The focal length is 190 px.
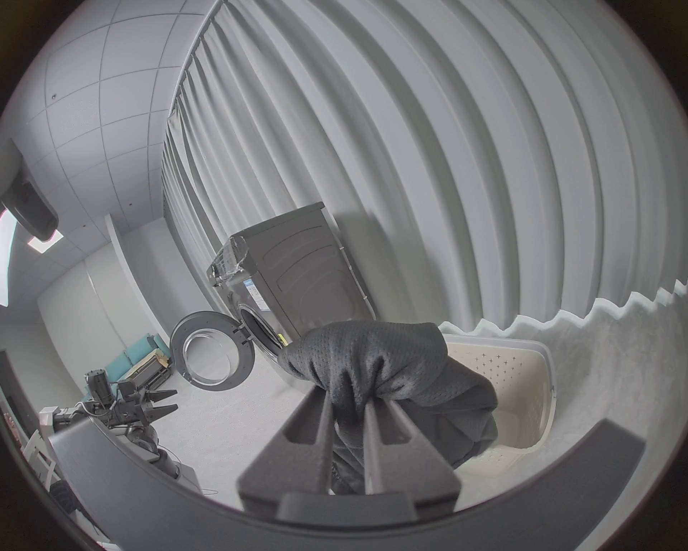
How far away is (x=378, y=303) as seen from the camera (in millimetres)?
990

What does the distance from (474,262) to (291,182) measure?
0.982m

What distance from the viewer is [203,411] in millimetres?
1045

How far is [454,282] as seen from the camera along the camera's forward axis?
73.9 cm

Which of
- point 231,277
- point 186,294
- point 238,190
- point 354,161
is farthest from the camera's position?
point 186,294

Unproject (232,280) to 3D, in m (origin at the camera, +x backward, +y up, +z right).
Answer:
(-0.594, -0.023, -0.394)

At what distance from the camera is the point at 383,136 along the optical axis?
0.648m

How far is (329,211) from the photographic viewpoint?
874mm

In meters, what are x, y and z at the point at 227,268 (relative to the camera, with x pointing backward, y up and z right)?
(-0.543, 0.020, -0.377)

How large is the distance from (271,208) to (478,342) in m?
1.303

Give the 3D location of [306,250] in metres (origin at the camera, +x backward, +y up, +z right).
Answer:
(-0.650, 0.083, -0.132)

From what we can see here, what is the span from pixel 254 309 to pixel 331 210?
56.0 cm

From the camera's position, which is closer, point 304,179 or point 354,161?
point 354,161

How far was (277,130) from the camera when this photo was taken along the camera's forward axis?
0.831 metres

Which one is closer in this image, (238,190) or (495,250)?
(495,250)

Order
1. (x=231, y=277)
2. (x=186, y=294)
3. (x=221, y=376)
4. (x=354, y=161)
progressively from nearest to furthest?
(x=231, y=277) < (x=354, y=161) < (x=221, y=376) < (x=186, y=294)

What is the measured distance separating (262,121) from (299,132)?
11.86 inches

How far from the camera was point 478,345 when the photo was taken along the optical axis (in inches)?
15.65

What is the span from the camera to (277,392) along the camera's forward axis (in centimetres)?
102.4

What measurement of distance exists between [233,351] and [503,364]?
111.3 centimetres

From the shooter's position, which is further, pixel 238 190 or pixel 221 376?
pixel 238 190

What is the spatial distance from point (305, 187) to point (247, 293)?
659mm

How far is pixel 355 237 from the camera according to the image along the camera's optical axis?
2.945 feet
